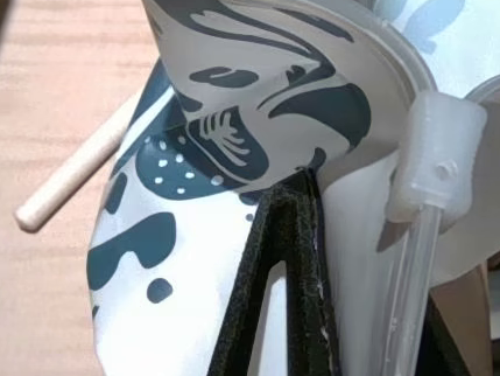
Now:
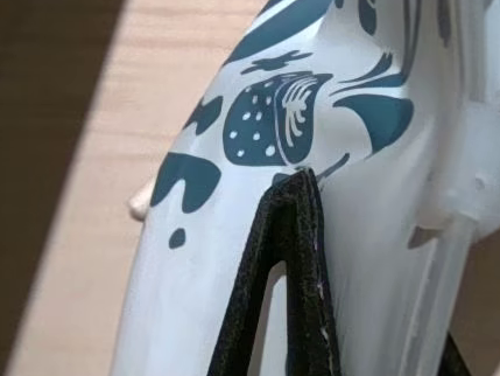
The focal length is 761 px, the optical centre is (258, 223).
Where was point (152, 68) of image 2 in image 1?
[42, 66]
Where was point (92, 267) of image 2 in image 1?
out of view
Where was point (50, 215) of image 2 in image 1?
out of view
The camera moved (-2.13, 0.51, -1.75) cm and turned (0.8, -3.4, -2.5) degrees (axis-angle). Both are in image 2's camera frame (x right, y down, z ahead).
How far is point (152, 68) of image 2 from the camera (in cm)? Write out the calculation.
Same point in image 1: (42, 66)
Lens distortion: small
With the camera's turn undone = (42, 66) rotated by (-0.8, 3.4, 2.5) degrees = (97, 71)
Parallax in x = 97 - 152 = -55 px
Pixels from centre = 97 - 258 = -161 px
Depth = (focal length * move right - pixels from centre * move ahead) / parallax = (761 * (-2.13) - (-161) * (-1.75)) / (-55) = (-1620.93 - 281.75) / (-55) = -1902.68 / (-55) = 34.6 cm
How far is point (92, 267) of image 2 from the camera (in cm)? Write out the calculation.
Same point in image 1: out of view, so can't triangulate
Depth ~ 29.7 cm
